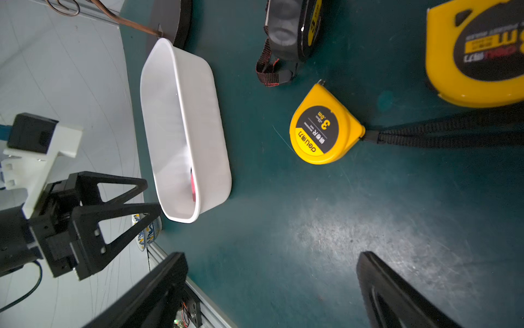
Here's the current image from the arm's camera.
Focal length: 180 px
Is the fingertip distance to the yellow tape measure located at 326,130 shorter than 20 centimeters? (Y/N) Y.
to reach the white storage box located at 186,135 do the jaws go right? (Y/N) N.
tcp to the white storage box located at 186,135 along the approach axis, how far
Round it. ~6 inches.
